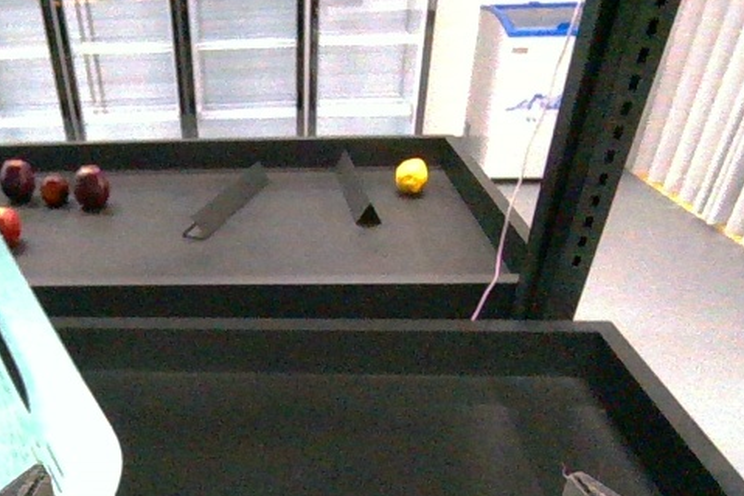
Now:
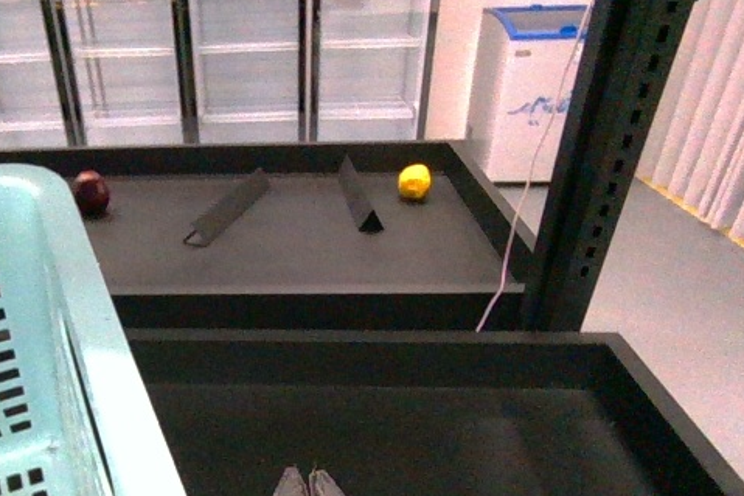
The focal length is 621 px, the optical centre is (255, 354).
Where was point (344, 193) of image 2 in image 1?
[341, 187]
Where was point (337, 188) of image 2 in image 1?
[335, 183]
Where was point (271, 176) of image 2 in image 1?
[269, 170]
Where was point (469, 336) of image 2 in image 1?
[464, 324]
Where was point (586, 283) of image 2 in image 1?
[578, 273]
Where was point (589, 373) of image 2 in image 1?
[581, 361]
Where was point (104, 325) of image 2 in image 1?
moved
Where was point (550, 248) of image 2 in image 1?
[543, 239]
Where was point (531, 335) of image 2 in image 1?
[525, 323]
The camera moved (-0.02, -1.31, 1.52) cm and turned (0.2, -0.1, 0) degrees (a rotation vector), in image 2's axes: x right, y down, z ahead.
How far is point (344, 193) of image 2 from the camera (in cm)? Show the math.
Match in image 1: (341, 187)
Lens distortion: small
Without the rotation = (341, 187) rotated by (-0.2, 0.1, 0) degrees = (342, 189)
Shift in y = 189 - 193 = -4 px, too small to triangulate
Depth by eye ~ 136.9 cm
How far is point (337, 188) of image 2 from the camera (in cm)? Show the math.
Match in image 1: (335, 183)
Lens distortion: small
Without the rotation = (335, 183) rotated by (-0.2, 0.1, 0) degrees = (336, 185)
Shift in y = 185 - 188 = -3 px, too small to triangulate
Depth by eye ~ 140.5 cm
